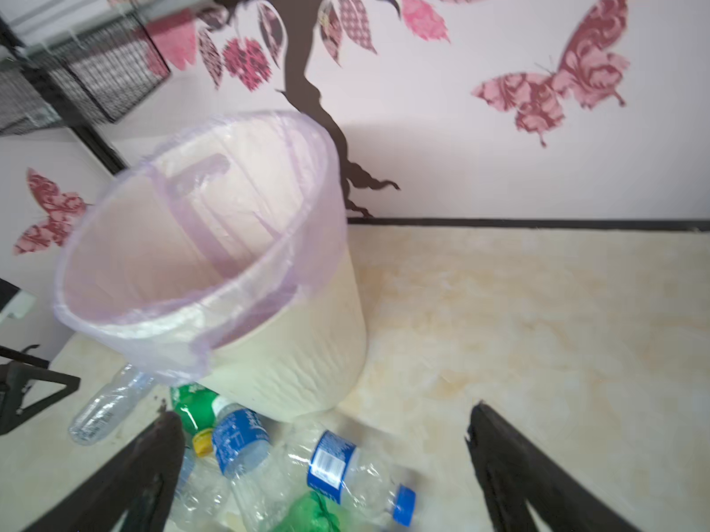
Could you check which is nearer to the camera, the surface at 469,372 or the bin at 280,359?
The bin at 280,359
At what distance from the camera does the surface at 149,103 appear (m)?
Approx. 0.565 m
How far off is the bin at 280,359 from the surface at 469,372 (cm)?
Approx. 26.7 cm
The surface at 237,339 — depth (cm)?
Approx. 22.3 cm
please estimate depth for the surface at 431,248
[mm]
Approx. 550 mm
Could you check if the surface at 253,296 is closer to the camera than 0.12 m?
No
